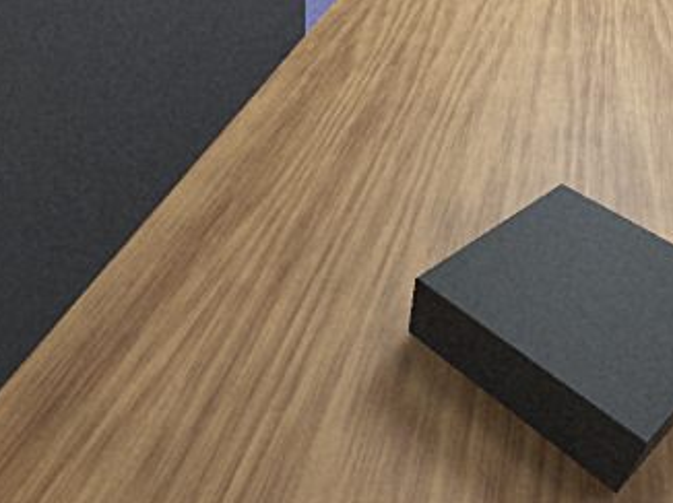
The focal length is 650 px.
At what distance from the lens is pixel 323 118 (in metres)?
0.608

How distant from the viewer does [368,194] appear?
0.519 metres

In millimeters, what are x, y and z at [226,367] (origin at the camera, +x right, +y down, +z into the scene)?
(-65, 69, 386)

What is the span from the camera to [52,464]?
13.29 inches

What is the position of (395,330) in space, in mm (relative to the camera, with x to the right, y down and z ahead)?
(38, 51, 409)

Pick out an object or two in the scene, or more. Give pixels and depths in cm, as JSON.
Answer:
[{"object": "box", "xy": [585, 326], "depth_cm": 34.8}]

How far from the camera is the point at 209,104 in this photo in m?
1.129

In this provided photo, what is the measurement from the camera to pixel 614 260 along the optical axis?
15.38 inches

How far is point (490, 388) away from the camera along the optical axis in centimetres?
36.7

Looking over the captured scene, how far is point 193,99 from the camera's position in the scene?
1.071m

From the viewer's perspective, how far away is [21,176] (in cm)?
73.5
